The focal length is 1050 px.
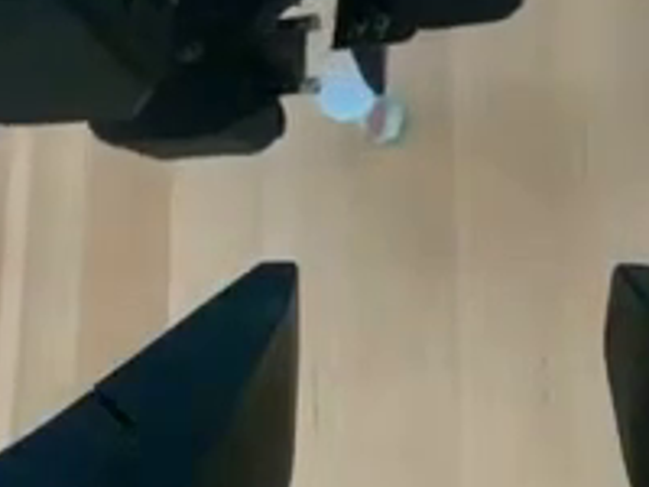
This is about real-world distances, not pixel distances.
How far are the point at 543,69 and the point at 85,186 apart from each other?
9.24 inches

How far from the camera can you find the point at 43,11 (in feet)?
0.699

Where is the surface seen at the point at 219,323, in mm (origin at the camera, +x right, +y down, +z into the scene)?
(-9, 7, 92)

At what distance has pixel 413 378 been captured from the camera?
46.6 centimetres

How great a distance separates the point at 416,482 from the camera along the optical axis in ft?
1.504

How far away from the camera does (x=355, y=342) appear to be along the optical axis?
477 millimetres

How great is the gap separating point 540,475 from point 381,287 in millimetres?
105

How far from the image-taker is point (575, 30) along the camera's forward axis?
1.525ft

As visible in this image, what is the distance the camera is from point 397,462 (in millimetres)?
463

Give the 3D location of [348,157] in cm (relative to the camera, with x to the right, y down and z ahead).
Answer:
(1.2, -4.1, 49.2)

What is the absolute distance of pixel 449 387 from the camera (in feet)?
1.510

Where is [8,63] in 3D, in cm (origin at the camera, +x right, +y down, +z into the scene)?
(-6.9, -4.0, 23.0)

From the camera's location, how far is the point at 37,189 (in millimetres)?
544

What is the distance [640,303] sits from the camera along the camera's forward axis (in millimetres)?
99

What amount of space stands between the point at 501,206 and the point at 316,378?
0.113 metres
